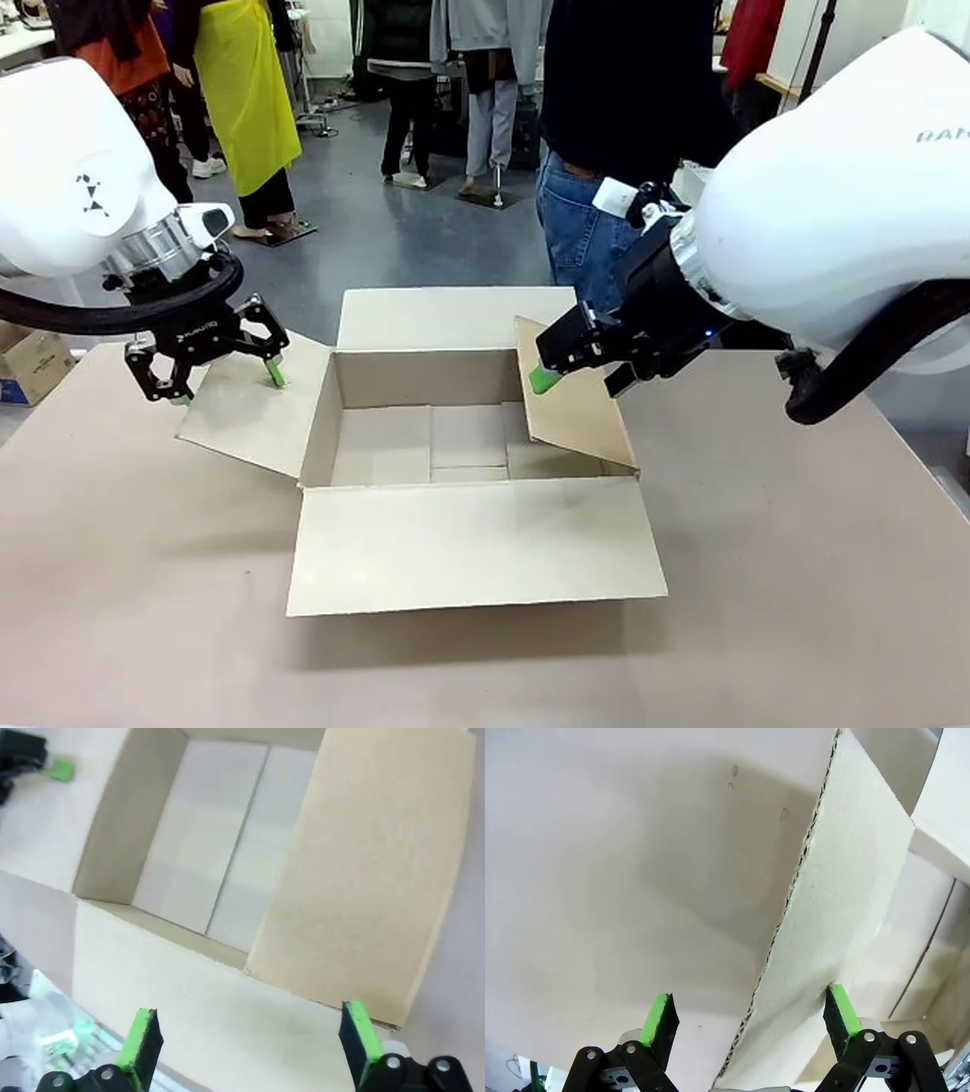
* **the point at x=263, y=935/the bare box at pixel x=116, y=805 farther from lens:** The bare box at pixel x=116, y=805.
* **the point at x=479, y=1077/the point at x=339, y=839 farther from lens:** The point at x=479, y=1077.
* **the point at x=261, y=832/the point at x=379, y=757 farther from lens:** The point at x=261, y=832.
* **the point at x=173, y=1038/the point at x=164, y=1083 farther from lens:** The point at x=164, y=1083.
